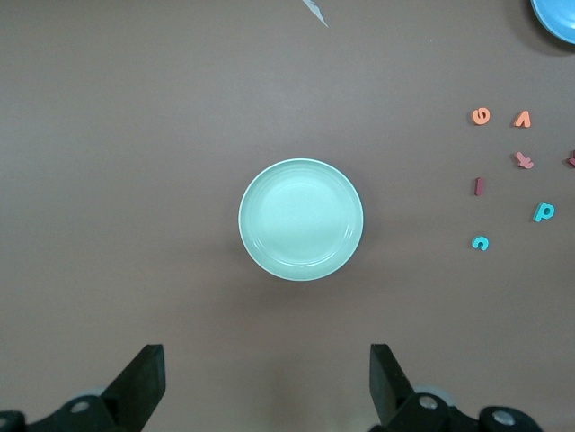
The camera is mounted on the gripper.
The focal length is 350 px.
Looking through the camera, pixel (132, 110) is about 0.550 meters away.
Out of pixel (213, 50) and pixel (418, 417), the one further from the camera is pixel (213, 50).
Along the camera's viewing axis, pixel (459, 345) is 0.608 meters out.
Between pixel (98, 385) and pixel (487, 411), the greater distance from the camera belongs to pixel (98, 385).
